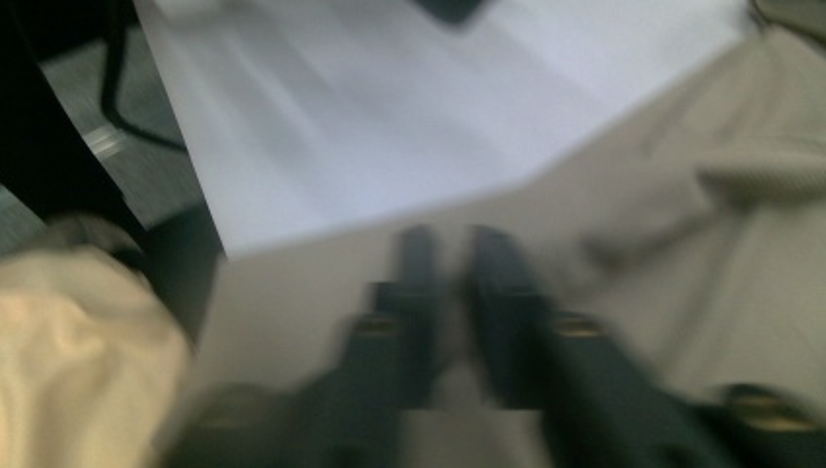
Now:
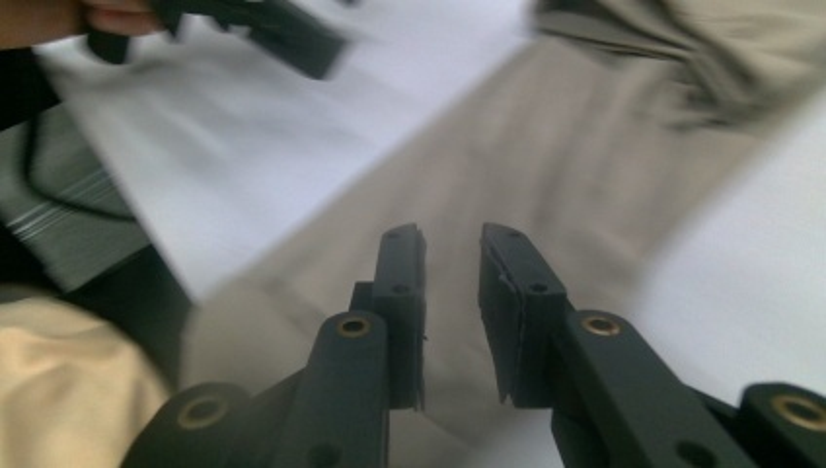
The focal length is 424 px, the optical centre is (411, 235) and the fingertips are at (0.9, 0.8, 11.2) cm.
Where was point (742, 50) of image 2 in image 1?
out of view
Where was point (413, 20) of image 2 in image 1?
out of view
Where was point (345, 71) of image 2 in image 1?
[482, 27]
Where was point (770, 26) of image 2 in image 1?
out of view
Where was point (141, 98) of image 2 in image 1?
[222, 43]
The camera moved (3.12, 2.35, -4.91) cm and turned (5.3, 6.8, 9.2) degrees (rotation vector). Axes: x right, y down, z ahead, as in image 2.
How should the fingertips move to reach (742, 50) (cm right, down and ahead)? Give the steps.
Same point in image 1: out of view, so can't triangulate
Depth by eye: about 18.5 cm
Right of the camera: about 14.6 cm
Down from the camera: about -8.1 cm
Offset = (right, down, depth) - fingertips = (14.6, -8.1, 18.5) - (0.9, 0.8, 11.2) = (13.7, -8.9, 7.3) cm
If I closed now, would that point be between the fingertips? no
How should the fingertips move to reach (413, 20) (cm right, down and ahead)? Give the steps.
Same point in image 1: out of view, so can't triangulate
Depth by eye: about 25.6 cm
Right of the camera = (x - centre x) * depth / focal length = (413 - 411) * 25.6 / 424 = 0.1 cm
Down from the camera = (y - centre y) * depth / focal length = (20 - 235) * 25.6 / 424 = -13.0 cm
Offset = (right, down, depth) - fingertips = (0.1, -13.0, 25.6) - (0.9, 0.8, 11.2) = (-0.8, -13.8, 14.4) cm
If I closed now, would that point be between the fingertips? no
